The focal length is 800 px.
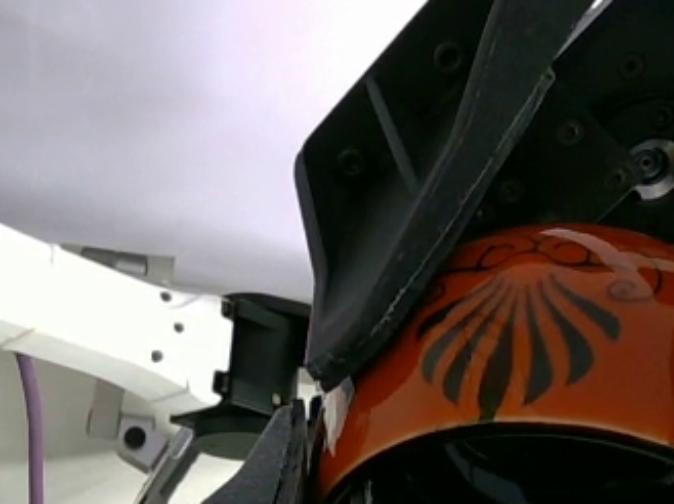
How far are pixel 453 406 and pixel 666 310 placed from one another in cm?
3.3

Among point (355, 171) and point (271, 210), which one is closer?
point (355, 171)

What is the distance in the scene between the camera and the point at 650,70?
0.184 m

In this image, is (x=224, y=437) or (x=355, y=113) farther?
(x=224, y=437)

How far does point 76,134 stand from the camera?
2.245 feet

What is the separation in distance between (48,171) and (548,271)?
0.653 meters

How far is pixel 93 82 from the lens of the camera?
0.657 m

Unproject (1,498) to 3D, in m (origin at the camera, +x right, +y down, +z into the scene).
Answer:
(-0.479, 0.352, 1.129)

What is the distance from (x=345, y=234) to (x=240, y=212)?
24.10 inches

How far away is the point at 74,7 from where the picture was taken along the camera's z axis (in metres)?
0.614

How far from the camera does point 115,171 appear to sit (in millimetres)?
713

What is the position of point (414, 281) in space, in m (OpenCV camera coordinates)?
(0.012, 0.005, 0.120)

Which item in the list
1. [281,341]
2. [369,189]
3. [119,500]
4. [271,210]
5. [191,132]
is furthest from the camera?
[119,500]

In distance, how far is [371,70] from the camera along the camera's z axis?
17.0 centimetres

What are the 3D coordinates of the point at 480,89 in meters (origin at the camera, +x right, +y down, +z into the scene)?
(0.023, -0.026, 0.130)

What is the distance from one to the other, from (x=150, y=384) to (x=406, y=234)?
351 mm

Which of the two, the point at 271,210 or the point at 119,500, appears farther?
the point at 119,500

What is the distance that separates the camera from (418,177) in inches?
5.37

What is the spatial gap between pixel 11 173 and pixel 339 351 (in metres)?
0.651

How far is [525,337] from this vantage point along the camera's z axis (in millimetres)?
109

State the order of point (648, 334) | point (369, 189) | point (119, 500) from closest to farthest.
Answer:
point (648, 334) → point (369, 189) → point (119, 500)

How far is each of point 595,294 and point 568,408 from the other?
21mm

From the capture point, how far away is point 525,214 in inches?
7.16
